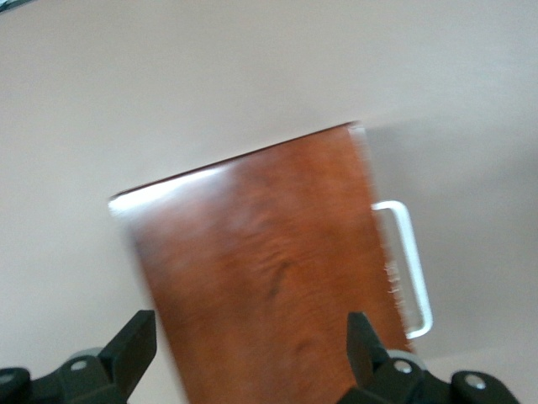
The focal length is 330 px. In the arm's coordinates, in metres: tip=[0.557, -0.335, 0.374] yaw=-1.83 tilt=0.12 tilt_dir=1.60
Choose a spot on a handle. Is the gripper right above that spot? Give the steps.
Handle: at (397, 208)
Going straight down, the gripper lands at: (280, 247)
Gap right in the image: about 0.167 m
Gap up in the image: about 0.011 m
Image right, in the arm's axes = (cos(yaw), sin(yaw)) = (cos(-1.83), sin(-1.83)) = (-0.256, -0.967)
Image up, in the arm's axes = (-sin(yaw), cos(yaw)) = (0.967, -0.256)
Move = gap right * image right + gap up * image up = 0.167 * (-0.256, -0.967) + 0.011 * (0.967, -0.256) = (-0.032, -0.164) m
Target = tip + move = (0.557, -0.335) + (-0.032, -0.164) = (0.525, -0.499) m
Distance to move = sqrt((-0.032)^2 + (-0.164)^2) = 0.167 m
Lined up (within 0.02 m)? 0.167 >= 0.02, so no
